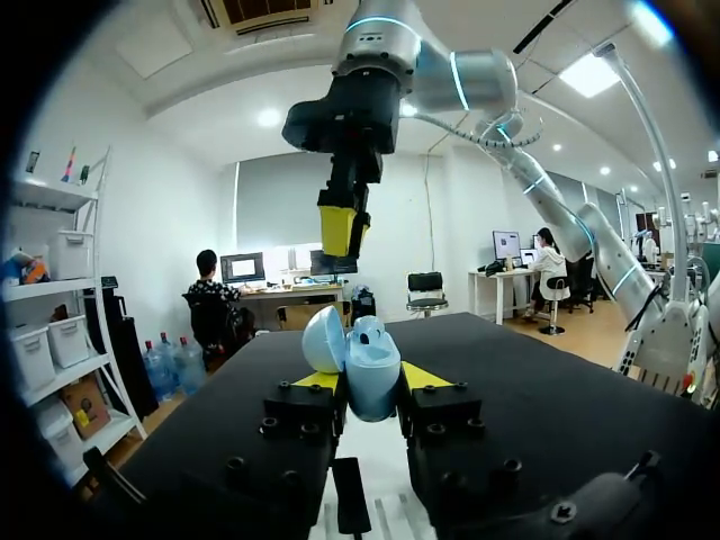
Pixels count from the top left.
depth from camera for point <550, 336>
1.97 meters
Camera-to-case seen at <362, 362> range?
0.10 meters
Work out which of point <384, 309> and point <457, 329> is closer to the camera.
point <457, 329>
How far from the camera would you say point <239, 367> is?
0.41 meters
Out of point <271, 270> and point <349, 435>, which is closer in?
point <349, 435>
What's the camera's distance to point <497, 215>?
2.83 meters
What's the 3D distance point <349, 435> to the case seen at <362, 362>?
0.18 meters
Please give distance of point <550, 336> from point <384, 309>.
2.05 meters
